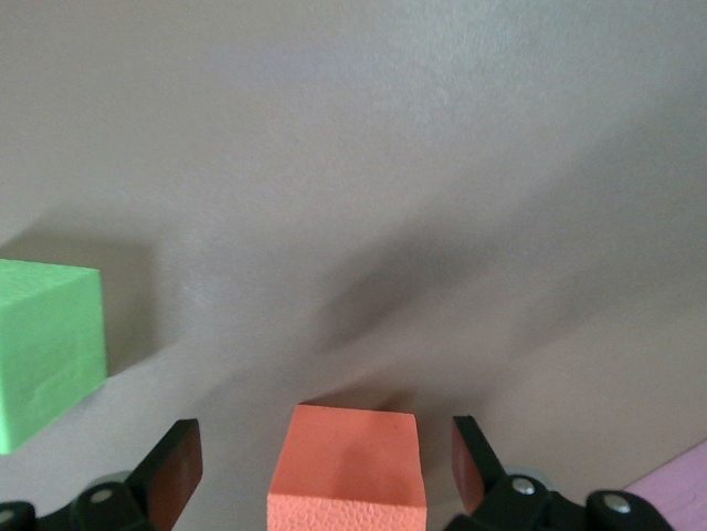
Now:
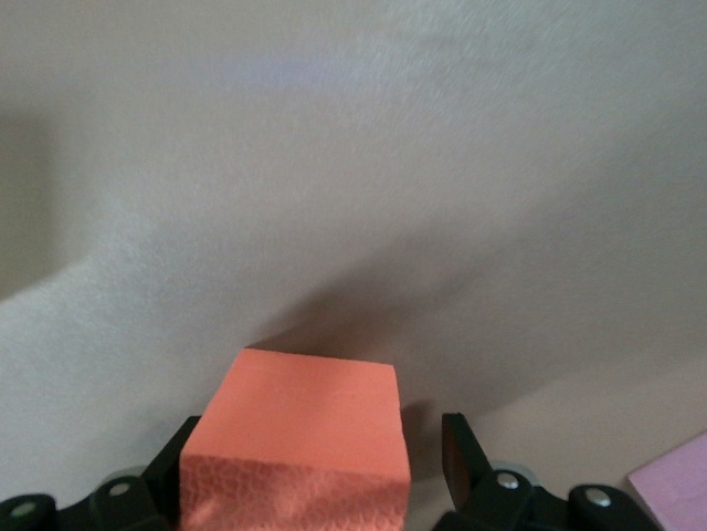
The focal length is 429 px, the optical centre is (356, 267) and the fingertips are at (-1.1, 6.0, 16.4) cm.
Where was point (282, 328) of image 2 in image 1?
[326, 384]
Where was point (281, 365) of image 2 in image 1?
[328, 418]
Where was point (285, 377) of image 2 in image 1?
[332, 429]
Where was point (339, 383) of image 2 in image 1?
[373, 432]
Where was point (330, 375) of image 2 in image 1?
[366, 426]
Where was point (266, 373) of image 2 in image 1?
[318, 426]
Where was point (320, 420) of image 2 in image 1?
[360, 462]
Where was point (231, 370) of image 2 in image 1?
[291, 424]
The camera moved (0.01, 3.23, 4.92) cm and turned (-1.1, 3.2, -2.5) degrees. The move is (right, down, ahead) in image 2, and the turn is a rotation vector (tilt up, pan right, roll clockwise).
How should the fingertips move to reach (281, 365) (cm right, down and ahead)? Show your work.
Match in image 1: (328, 418)
Lens distortion: small
Without the rotation = (328, 418) rotated by (1.1, -3.2, 2.5) degrees = (298, 408)
Parallax in y = 408 - 365 = 43 px
Pixels from centre = 408 - 267 = 141 px
Depth = (focal length * move down - pixels from centre * move ahead) / parallax = (429 * 3.23 - 141 * 4.92) / 43 = (1385.67 - 693.72) / 43 = 691.95 / 43 = 16.1 cm
Right of the camera = (x - centre x) * depth / focal length = (281 - 356) * 16.1 / 429 = -2.8 cm
Down from the camera = (y - centre y) * depth / focal length = (365 - 267) * 16.1 / 429 = 3.7 cm
From the fingertips = (right, down, depth) - fingertips = (-2.8, 3.7, 16.1) - (-1.1, 6.0, 16.4) = (-1.7, -2.3, -0.3) cm
Between the fingers? no
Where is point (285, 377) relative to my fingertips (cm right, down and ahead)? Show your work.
Match in image 1: (332, 429)
Lens distortion: small
Without the rotation = (332, 429) rotated by (1.1, -3.2, 2.5) degrees = (301, 419)
Parallax in y = 419 - 377 = 42 px
Pixels from centre = 419 - 267 = 152 px
Depth = (focal length * move down - pixels from centre * move ahead) / parallax = (429 * 3.23 - 152 * 4.92) / 42 = (1385.67 - 747.84) / 42 = 637.83 / 42 = 15.2 cm
Right of the camera = (x - centre x) * depth / focal length = (285 - 356) * 15.2 / 429 = -2.5 cm
Down from the camera = (y - centre y) * depth / focal length = (377 - 267) * 15.2 / 429 = 3.9 cm
From the fingertips = (right, down, depth) - fingertips = (-2.5, 3.9, 15.2) - (-1.1, 6.0, 16.4) = (-1.4, -2.1, -1.2) cm
Between the fingers? no
